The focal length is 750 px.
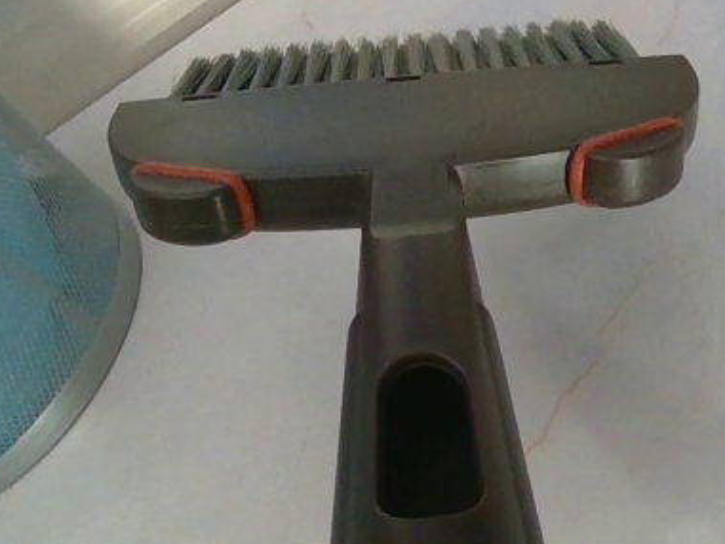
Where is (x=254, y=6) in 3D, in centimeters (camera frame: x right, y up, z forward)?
(-7.2, 18.1, 53.9)

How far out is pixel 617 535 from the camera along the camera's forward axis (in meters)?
0.228

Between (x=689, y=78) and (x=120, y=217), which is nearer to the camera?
(x=689, y=78)

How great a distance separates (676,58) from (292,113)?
9.4 centimetres

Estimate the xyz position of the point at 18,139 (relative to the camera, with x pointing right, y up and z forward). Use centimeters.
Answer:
(-16.1, 6.1, 37.9)

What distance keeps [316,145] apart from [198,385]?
0.723 feet

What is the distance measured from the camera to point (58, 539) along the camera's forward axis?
34.6 centimetres

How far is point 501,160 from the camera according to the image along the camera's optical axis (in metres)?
0.149

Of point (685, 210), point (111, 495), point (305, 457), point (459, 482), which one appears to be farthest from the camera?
point (111, 495)

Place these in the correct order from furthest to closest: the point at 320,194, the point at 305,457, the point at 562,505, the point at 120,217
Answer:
the point at 120,217 > the point at 305,457 > the point at 562,505 > the point at 320,194

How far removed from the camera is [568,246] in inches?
11.80

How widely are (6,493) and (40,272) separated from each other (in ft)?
0.369

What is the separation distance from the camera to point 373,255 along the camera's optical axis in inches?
4.70

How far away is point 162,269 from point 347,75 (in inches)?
9.76

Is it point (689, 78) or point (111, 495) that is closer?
point (689, 78)

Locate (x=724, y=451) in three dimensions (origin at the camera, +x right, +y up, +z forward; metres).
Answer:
(0.116, -0.058, 0.225)

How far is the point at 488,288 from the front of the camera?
0.307 meters

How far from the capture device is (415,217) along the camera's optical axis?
0.419ft

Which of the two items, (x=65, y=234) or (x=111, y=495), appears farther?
(x=65, y=234)

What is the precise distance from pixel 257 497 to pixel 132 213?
0.224 m

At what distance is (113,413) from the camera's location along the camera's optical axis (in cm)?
37.5

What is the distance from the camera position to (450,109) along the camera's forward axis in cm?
16.7

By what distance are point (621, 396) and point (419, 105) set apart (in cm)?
13.9
